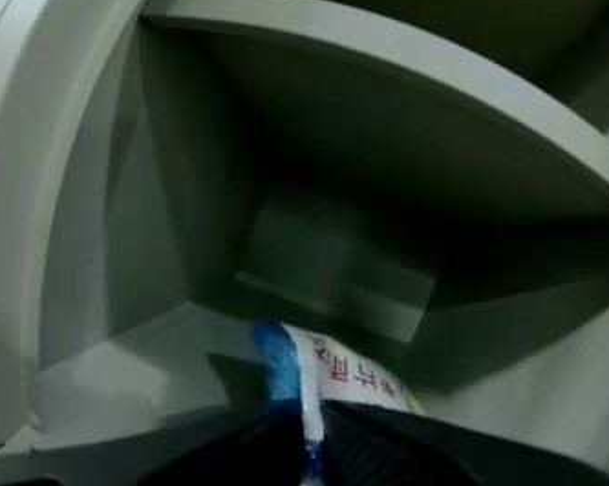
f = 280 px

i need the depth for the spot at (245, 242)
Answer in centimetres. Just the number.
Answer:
45.1
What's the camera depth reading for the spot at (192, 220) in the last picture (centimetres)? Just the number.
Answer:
25.7
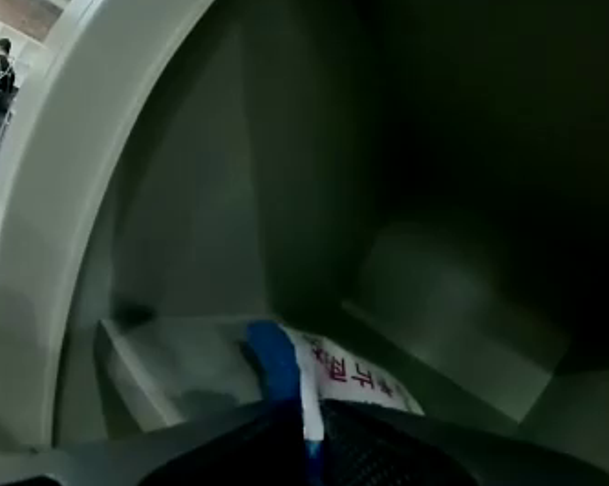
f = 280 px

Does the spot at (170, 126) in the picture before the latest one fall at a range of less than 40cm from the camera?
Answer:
Yes
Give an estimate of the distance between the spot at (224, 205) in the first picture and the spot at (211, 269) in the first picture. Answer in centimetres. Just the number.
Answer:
8.6
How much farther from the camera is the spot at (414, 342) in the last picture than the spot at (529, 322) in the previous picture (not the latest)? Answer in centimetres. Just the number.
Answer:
17.4
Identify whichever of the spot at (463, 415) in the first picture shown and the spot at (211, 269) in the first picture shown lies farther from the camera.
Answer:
spot at (211, 269) in the first picture shown
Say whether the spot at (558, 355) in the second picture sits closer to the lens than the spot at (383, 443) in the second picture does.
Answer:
No
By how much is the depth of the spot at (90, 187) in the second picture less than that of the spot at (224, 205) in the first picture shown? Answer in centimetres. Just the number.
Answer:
24.1
